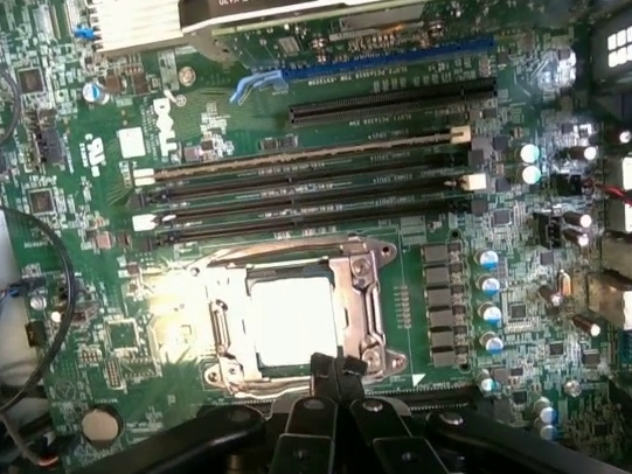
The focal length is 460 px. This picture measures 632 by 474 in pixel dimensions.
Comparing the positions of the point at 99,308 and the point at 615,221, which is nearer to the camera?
the point at 615,221

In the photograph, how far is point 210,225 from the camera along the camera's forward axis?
22.1 cm

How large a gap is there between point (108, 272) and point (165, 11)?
5.07 inches

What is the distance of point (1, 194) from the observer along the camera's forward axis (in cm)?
22.8

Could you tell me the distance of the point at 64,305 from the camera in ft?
0.76

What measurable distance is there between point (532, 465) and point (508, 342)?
0.494 feet

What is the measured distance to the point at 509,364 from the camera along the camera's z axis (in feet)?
0.74

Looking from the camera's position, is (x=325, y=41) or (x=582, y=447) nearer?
(x=325, y=41)

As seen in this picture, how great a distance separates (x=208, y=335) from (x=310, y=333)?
54mm

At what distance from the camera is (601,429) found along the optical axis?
22.9 centimetres

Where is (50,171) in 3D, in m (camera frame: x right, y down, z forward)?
(-0.133, -0.033, 0.224)

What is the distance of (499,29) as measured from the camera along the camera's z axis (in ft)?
0.58

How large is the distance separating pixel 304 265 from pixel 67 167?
128 mm

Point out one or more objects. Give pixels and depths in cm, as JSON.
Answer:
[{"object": "motherboard", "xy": [394, 243], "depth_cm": 21.9}, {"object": "socket", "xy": [300, 307], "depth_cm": 22.0}]

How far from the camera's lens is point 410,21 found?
0.497 feet

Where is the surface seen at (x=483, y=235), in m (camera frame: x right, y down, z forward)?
(0.077, -0.001, 0.216)

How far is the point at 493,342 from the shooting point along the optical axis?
0.22m
